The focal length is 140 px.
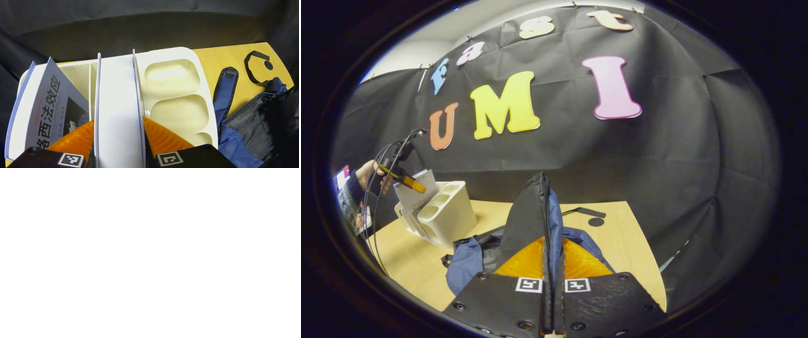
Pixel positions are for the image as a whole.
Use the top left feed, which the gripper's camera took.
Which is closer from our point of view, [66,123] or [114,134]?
[114,134]

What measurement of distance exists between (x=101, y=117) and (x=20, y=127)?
86mm

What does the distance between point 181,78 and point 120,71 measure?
11.5 centimetres

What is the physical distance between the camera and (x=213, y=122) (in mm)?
185

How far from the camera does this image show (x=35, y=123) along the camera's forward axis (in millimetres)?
96

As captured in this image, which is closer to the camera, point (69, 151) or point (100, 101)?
point (69, 151)

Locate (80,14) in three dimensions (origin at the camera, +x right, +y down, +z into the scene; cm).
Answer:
(-18.3, -21.2, 29.1)

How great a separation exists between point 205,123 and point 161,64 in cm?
12.8

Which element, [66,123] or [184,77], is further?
[184,77]

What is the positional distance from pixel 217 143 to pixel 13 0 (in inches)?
24.64

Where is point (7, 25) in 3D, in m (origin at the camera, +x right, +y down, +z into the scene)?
(-0.488, -0.209, 0.236)

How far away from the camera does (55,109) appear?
5.25 inches

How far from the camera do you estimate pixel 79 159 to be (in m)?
0.065

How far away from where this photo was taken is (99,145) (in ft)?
0.319

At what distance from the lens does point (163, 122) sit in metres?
0.195

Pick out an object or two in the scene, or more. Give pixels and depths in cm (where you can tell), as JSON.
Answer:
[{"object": "white book", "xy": [119, 129]}, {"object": "wooden table", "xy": [227, 55], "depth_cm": 46.3}, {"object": "blue schoolbag", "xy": [248, 133]}, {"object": "white bookshelf", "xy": [178, 77], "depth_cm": 22.4}]

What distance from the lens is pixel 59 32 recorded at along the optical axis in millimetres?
323

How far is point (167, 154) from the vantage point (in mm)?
78
